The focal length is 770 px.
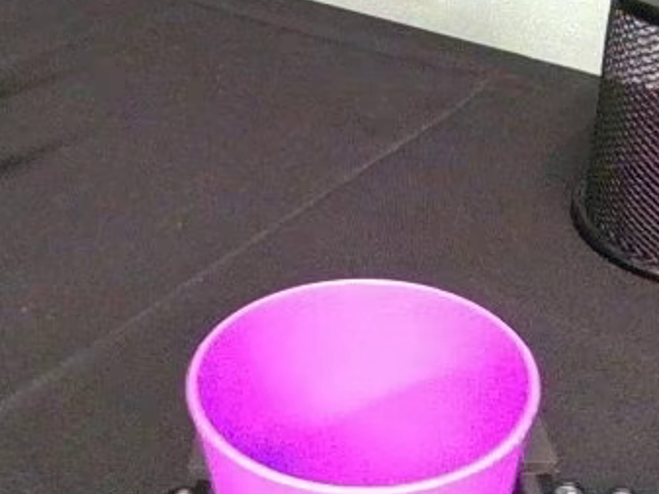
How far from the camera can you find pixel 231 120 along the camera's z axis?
0.406 metres

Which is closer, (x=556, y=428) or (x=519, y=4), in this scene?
(x=556, y=428)

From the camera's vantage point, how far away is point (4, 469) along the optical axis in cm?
23.4

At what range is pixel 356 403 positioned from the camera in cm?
16.1

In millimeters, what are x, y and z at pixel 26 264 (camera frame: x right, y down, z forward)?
(-126, 7, 317)

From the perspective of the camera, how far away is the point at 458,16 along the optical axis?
81.0cm

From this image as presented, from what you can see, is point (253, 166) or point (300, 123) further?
point (300, 123)

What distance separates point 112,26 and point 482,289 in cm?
37.3

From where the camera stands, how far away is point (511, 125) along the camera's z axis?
1.238 ft

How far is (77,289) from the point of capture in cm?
30.0

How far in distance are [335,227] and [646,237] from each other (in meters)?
0.119

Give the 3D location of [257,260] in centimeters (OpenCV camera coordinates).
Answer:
(-2.9, 0.5, 30.7)

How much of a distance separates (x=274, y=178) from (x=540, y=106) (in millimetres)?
143

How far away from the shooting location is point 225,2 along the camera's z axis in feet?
1.825

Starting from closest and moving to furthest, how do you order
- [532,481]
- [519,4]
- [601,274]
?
[532,481], [601,274], [519,4]

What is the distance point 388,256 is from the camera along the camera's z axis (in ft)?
0.996

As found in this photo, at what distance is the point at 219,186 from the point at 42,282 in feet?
0.297

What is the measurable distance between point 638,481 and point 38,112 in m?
0.361

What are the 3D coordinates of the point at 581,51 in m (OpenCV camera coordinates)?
(0.238, -0.185, 0.721)

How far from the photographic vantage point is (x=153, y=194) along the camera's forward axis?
354 mm

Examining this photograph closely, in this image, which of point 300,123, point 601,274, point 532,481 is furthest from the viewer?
point 300,123

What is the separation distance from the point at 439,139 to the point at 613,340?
0.147 m

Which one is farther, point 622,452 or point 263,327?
point 622,452
